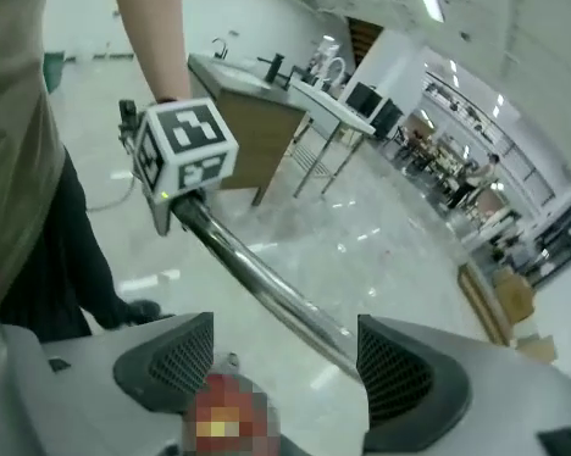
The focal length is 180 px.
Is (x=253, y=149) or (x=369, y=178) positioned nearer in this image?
(x=253, y=149)

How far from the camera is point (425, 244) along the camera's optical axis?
7.926ft

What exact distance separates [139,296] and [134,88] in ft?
9.359

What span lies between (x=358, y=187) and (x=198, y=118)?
2.589 m

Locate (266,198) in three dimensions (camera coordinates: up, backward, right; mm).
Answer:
(243, -1475, -153)

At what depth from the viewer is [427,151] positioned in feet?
12.499

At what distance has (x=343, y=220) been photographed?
1778mm

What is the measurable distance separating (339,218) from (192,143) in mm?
1730

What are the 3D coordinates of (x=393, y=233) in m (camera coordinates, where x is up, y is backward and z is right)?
(-0.069, -2.112, 1.345)

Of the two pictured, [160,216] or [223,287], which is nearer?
[160,216]

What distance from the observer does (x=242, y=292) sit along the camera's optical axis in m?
0.930

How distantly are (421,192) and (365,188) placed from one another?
159.4cm

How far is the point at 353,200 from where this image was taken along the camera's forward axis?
213.4 cm

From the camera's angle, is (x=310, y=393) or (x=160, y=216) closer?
(x=160, y=216)

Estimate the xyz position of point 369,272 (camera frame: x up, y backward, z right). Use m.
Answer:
(-0.377, -1.463, 0.707)

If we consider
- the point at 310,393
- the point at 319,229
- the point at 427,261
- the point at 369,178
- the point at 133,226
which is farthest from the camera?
the point at 369,178

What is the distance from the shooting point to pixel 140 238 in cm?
83.7

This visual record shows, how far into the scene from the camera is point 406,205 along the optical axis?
119.64 inches

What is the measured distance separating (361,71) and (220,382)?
207.23 inches

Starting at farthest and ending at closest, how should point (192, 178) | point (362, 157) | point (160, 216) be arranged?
point (362, 157) → point (160, 216) → point (192, 178)

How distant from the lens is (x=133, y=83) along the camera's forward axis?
5.918 feet

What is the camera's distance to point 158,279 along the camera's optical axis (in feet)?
2.517

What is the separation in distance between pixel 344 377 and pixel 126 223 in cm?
148.8
